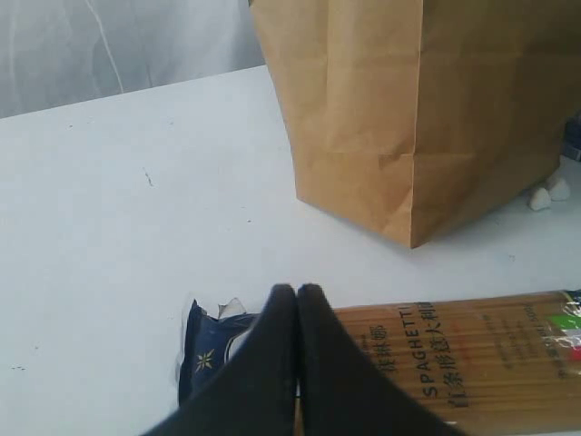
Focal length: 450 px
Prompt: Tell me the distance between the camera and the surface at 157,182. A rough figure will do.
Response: 0.48 meters

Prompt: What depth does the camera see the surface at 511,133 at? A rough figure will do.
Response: 0.32 meters

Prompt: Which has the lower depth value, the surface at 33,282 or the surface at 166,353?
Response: the surface at 166,353

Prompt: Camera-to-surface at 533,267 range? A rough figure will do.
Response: 0.35 meters

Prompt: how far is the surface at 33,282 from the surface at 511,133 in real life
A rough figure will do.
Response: 0.38 meters

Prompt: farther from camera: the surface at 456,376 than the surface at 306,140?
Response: no

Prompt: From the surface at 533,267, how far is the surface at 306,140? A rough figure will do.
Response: 0.20 meters

